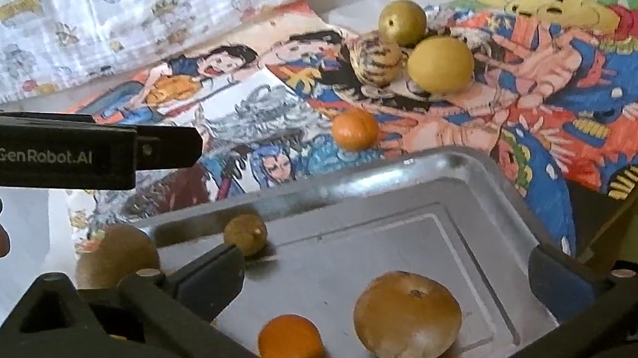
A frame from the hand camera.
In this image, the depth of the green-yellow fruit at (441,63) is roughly 396 mm.
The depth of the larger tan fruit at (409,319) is 193 mm.
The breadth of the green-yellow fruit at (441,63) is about 61 mm.
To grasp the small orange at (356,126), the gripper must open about 37 mm.
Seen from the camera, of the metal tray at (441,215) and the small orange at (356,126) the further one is the small orange.
